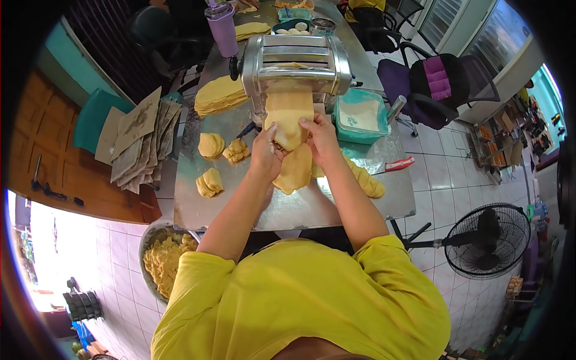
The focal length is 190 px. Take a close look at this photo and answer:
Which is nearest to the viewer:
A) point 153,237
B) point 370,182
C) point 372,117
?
point 370,182

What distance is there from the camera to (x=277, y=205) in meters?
0.457

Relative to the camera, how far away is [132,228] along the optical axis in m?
1.003

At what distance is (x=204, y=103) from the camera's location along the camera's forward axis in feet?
1.629

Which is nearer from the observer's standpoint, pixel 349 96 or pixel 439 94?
pixel 349 96

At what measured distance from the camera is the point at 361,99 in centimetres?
47.7

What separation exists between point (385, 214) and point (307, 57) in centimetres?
44.7

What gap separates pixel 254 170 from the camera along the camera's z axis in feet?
1.103

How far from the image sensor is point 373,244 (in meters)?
0.297

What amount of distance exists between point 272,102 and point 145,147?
61.1cm

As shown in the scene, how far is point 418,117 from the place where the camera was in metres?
0.793

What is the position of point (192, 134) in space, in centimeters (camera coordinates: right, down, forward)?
(-30.8, -14.7, 50.4)

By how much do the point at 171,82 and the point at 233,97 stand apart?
1.373 m

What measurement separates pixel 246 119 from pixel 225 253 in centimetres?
38.1

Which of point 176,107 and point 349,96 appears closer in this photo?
point 349,96

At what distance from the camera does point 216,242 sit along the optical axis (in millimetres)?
310

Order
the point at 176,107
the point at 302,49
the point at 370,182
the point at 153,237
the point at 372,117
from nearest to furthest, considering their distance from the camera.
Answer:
the point at 302,49 < the point at 370,182 < the point at 372,117 < the point at 153,237 < the point at 176,107

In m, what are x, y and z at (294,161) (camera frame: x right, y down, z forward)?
(0.009, -0.052, 0.456)

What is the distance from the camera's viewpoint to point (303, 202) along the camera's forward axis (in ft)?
1.506

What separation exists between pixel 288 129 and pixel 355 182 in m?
0.174

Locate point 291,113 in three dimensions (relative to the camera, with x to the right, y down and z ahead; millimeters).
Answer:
(2, -144, 371)

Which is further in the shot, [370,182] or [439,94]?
[439,94]

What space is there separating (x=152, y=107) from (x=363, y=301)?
992 millimetres
